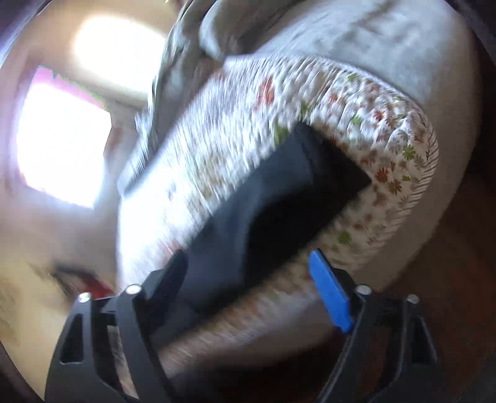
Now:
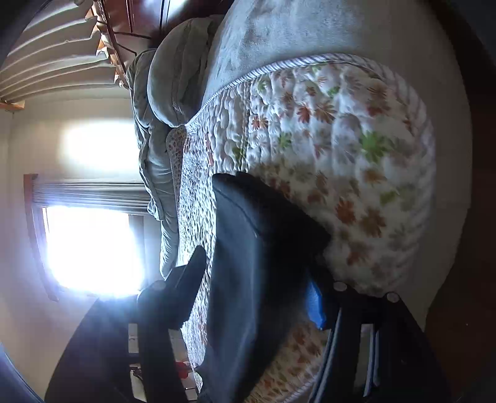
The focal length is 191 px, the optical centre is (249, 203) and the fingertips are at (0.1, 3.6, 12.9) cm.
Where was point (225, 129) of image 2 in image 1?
[300, 86]
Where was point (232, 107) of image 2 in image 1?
[314, 75]
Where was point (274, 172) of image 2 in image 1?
[338, 135]
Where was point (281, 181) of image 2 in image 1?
[343, 143]
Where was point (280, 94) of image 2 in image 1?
[366, 94]
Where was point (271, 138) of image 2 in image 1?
[344, 113]
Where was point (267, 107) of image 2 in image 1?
[351, 95]
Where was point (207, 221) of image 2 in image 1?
[235, 147]
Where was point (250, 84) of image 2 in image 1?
[338, 70]
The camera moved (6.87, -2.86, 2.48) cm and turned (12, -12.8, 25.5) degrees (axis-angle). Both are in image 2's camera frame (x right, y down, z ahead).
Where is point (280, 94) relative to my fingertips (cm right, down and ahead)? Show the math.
Same point in image 1: (366, 94)
Lens distortion: too large to triangulate
Depth: about 14.1 cm
Right of the camera: about 2.6 cm
Down from the camera: about -9.2 cm
From the fingertips = (right, down, depth) - fingertips = (2.6, -9.2, 14.1) - (0.1, 3.6, 12.9) = (2.5, -12.8, 1.2) cm
Between the fingers? no
